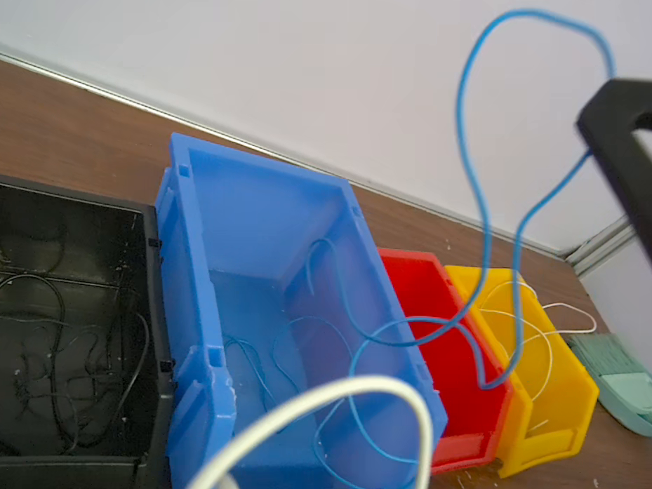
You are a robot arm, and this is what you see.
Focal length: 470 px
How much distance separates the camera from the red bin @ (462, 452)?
15.8 in.
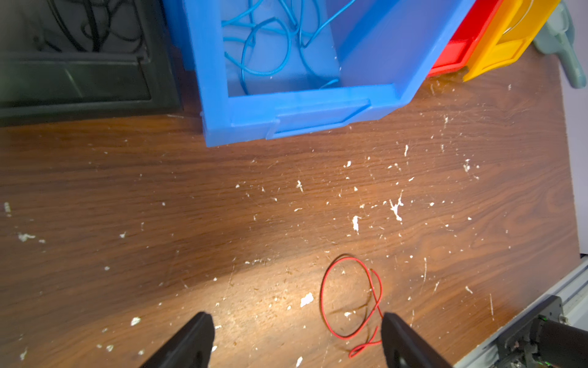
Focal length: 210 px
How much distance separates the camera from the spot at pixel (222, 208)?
6.3 in.
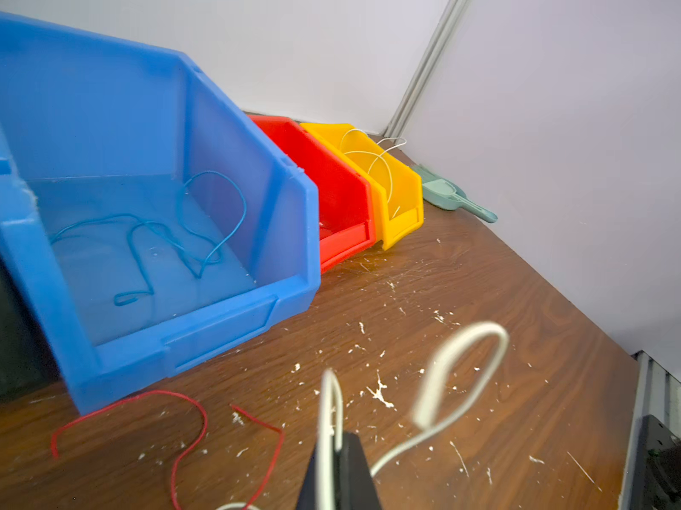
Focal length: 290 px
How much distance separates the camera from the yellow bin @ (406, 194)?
17.4 in.
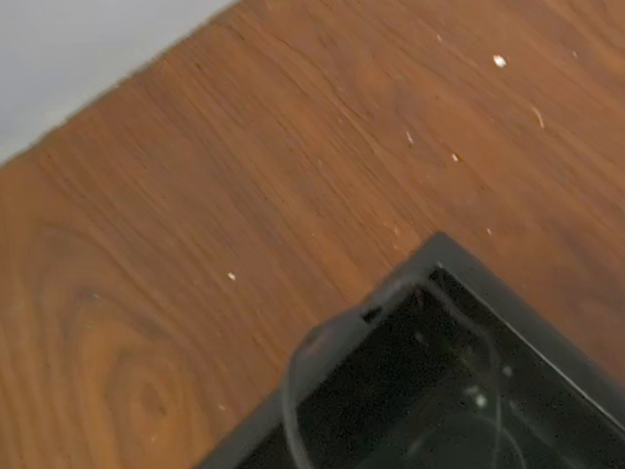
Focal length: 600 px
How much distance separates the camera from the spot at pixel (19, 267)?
14.0 in.
